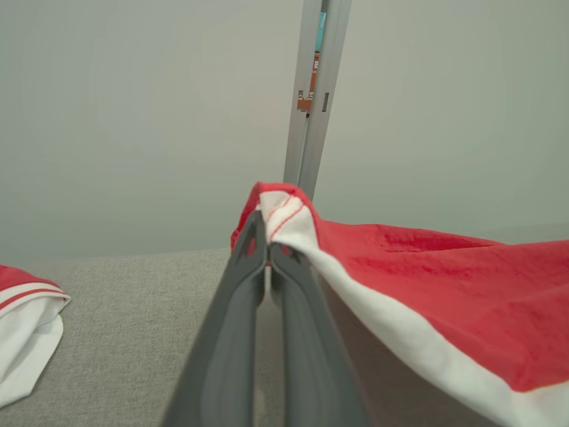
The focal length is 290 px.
how far away is the point at (210,127) from the camera in this shot
Round it.

51 cm.

How far away from the viewer does the point at (6,359) sit? Round it.

17 cm.

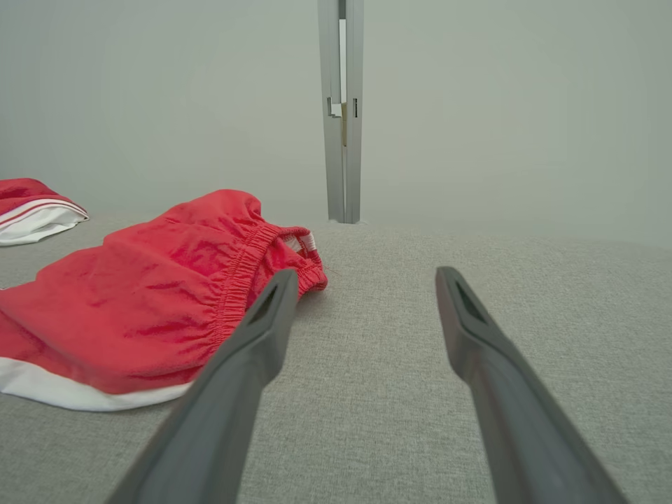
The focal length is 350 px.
how far away is the point at (272,310) from the camera in this shot
Round it.

9 cm.

How far away from the viewer does the point at (324,445) sit? Round it.

20 cm.

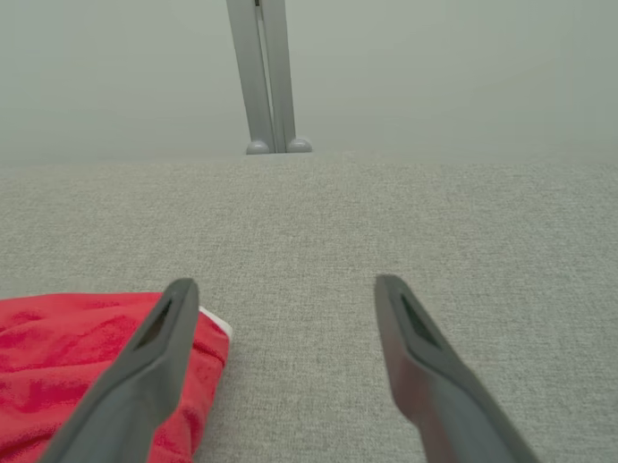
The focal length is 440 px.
how far away is the point at (317,75) from the camera in this shot
Round it.

66 cm.

How far away from the viewer does the point at (393,19) sit? Round it.

60 cm.

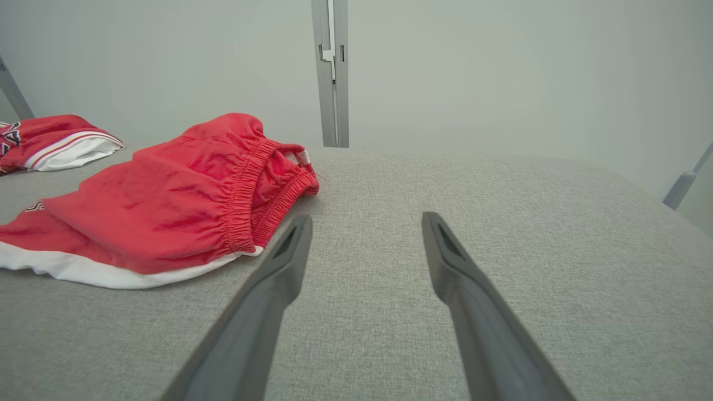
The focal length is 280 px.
how far away is the point at (94,308) from the camera in this shot
Round it.

21 cm.

How far away from the viewer does the point at (140,214) sit? Round it.

24 cm.

